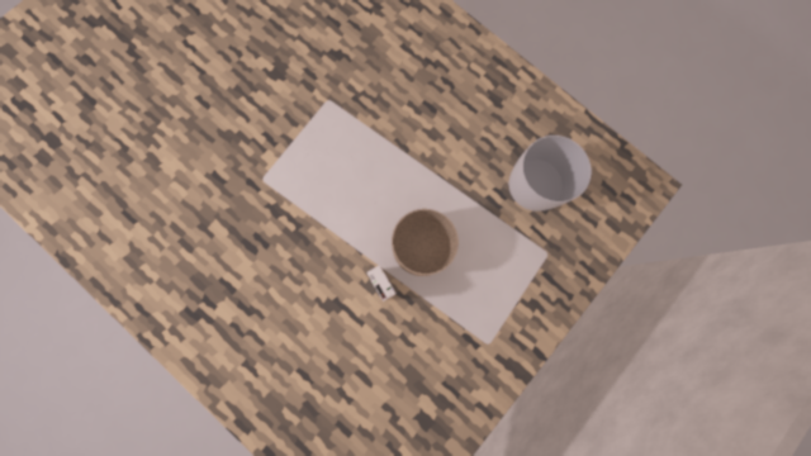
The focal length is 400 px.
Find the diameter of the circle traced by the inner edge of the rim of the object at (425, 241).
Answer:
111 millimetres.
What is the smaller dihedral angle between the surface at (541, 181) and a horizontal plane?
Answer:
0°.
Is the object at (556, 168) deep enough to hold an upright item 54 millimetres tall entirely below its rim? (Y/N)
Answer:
Y.
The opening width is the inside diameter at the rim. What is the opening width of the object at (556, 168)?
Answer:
117 millimetres.
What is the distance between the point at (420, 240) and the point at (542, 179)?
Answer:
272 millimetres.
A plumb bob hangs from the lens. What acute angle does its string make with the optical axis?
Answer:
10°.
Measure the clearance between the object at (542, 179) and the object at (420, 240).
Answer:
139 millimetres.
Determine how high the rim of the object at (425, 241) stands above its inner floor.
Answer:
66 millimetres.
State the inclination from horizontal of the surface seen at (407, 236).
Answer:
0°.
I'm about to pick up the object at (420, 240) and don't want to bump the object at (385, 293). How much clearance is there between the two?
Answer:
31 millimetres.
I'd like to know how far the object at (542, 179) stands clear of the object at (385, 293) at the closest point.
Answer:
286 millimetres.
